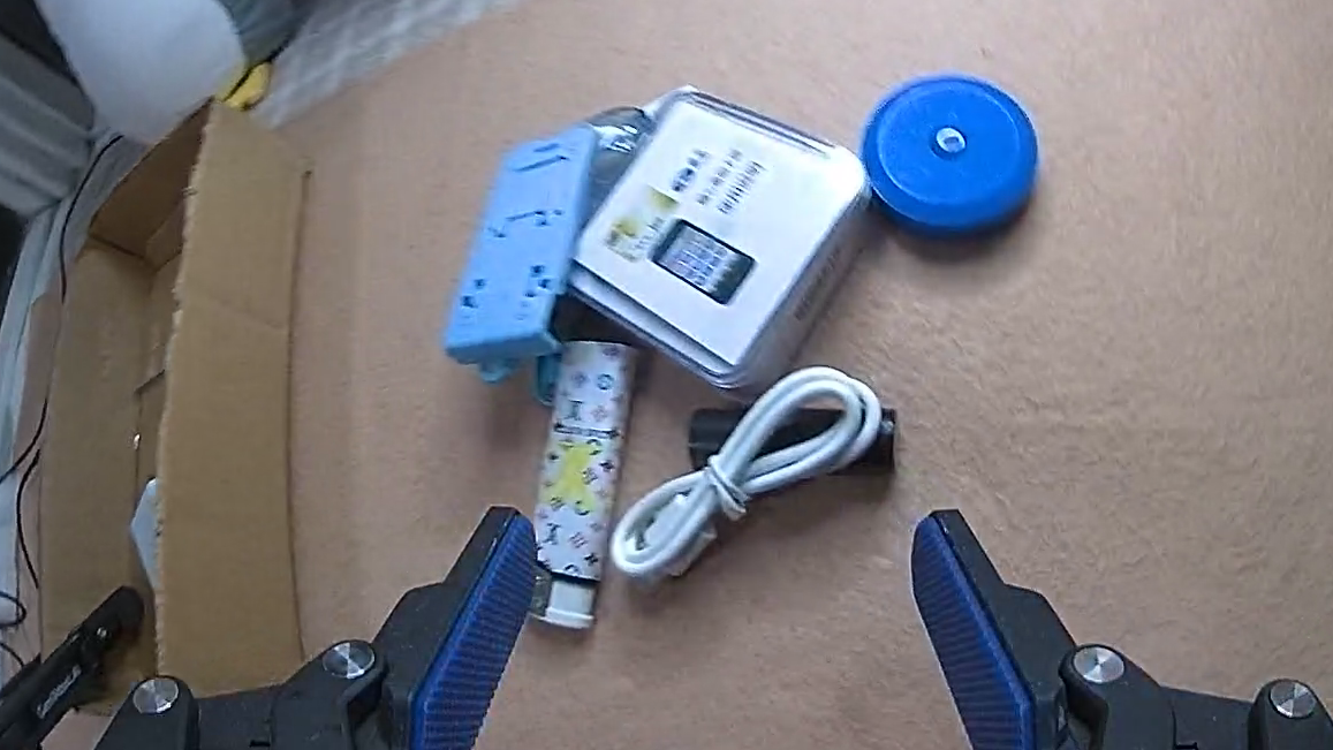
Sorting the image centre and the blue round disc by x descending, which comes first, the object or the centre?
Options: the object | the centre
the object
Filling the blank in 'the patterned tube is to the ___ of the small black cylinder near column 880, row 455', which word makes it false, right or left?
Options: left | right
right
Which way should the small black cylinder near column 880, row 455 slide to reach the nearer side edge of the photo, right or left?
Options: right | left
right
